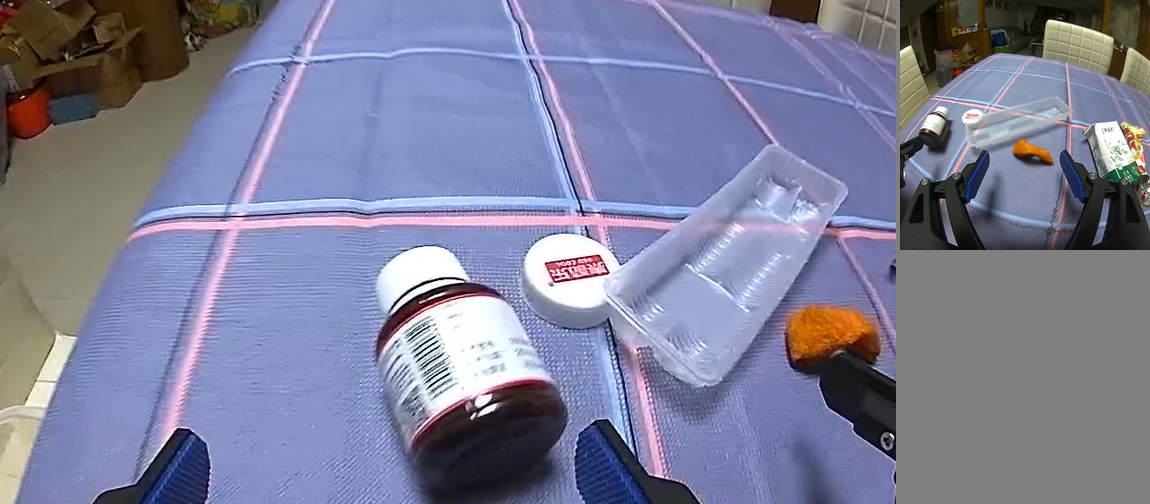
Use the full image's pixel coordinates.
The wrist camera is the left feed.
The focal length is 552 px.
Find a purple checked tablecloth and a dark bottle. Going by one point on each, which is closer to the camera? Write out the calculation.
Purple checked tablecloth: at (438, 105), depth: about 29.8 cm
Dark bottle: at (465, 366), depth: about 13.3 cm
Comparison: 13.3 < 29.8
Answer: dark bottle
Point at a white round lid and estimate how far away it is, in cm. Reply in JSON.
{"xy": [568, 279], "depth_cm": 19.2}
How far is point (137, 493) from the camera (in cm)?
8.6
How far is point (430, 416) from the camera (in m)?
0.131
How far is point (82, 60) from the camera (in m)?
1.729
